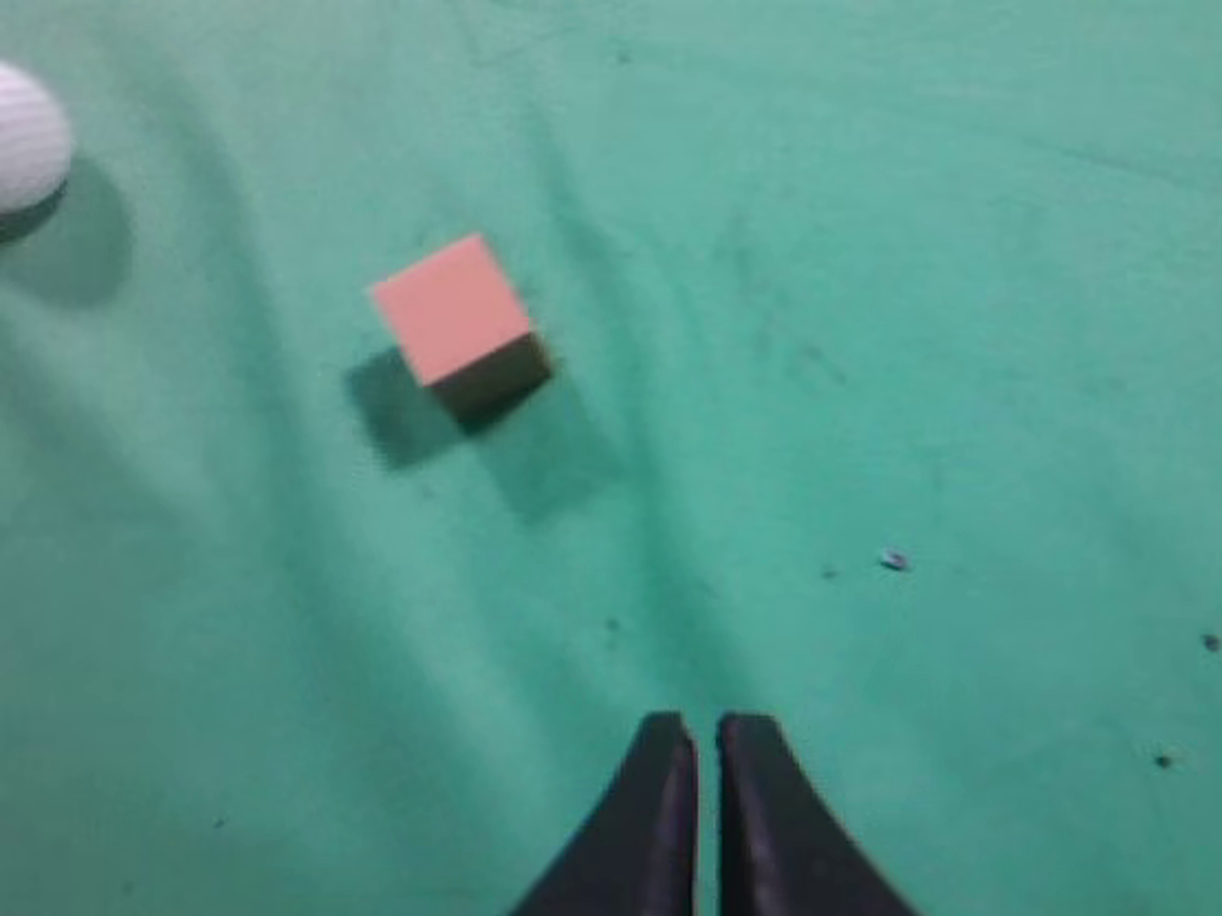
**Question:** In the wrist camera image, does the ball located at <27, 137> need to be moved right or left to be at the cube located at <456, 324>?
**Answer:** Right

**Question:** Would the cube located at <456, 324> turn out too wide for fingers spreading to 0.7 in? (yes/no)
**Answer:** Yes

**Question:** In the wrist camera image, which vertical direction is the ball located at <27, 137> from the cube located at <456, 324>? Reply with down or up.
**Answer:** Up

